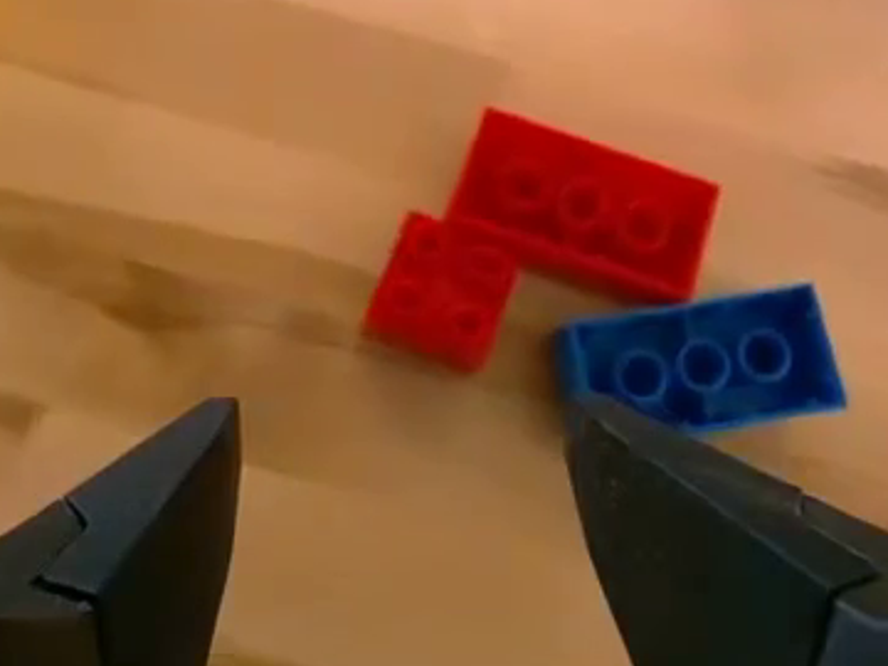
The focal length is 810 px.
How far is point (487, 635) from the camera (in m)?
0.208
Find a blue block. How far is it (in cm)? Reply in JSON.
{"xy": [704, 353], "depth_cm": 20.1}
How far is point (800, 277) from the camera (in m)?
0.228
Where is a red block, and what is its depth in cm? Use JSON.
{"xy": [548, 225], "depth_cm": 21.5}
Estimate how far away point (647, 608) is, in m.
0.085
